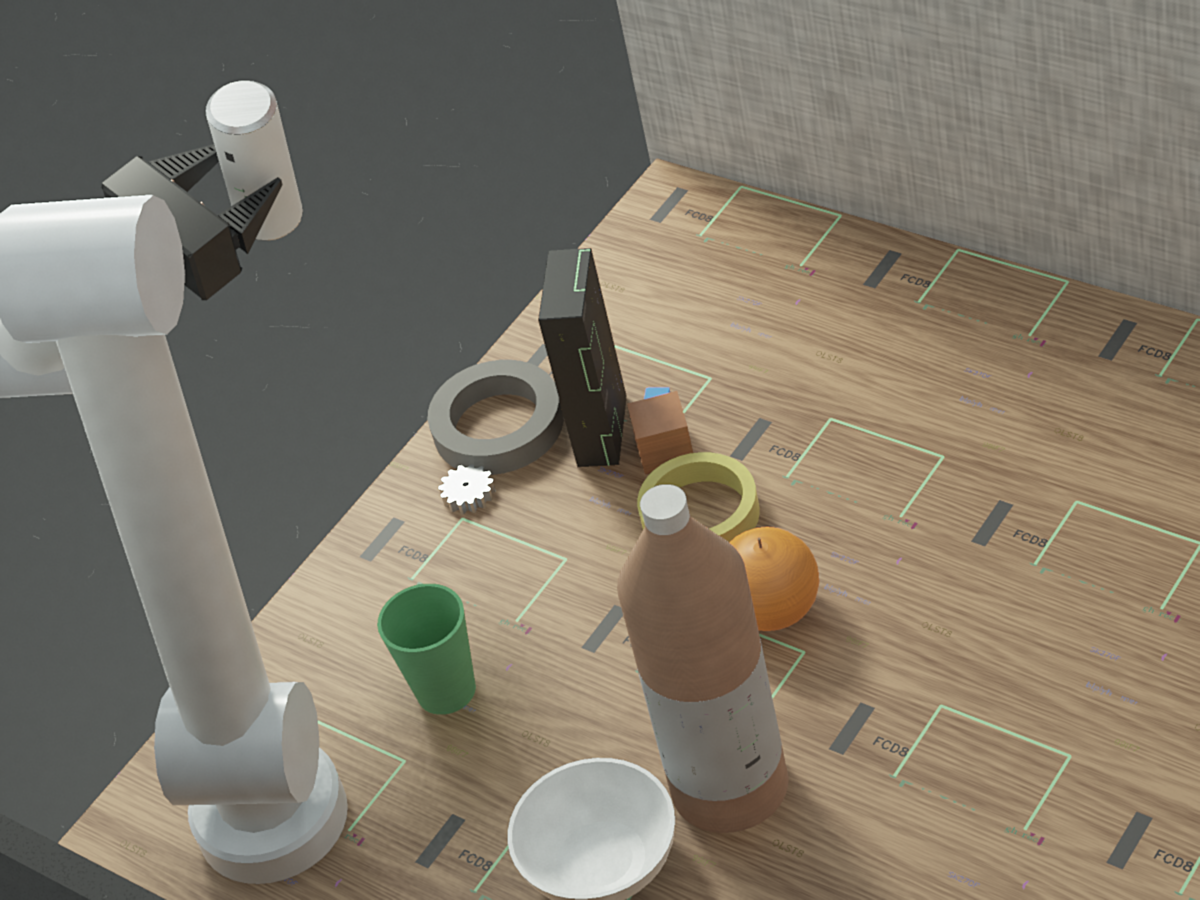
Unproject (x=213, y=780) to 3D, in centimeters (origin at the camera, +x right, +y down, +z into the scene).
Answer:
(-27.7, 23.7, 183.6)

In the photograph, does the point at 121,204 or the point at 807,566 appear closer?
the point at 121,204

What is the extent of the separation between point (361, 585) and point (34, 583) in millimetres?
1358

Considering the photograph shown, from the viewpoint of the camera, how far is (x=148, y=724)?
3.136 meters

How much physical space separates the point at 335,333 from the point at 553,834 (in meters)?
1.785

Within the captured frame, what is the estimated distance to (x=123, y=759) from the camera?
3.105 meters

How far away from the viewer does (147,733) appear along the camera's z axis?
10.257ft

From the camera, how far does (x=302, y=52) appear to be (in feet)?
13.268

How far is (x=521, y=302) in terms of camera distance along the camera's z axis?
354.7 cm

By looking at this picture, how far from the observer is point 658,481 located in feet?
6.837

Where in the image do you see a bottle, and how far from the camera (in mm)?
(702, 668), 1726 mm

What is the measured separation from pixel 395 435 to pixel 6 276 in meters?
1.811

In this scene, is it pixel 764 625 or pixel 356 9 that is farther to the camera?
pixel 356 9

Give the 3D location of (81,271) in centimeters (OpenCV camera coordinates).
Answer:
(-32.3, -11.1, 159.4)

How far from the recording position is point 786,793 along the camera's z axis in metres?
1.876

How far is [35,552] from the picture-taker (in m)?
3.377

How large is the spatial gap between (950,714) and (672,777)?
0.219 m
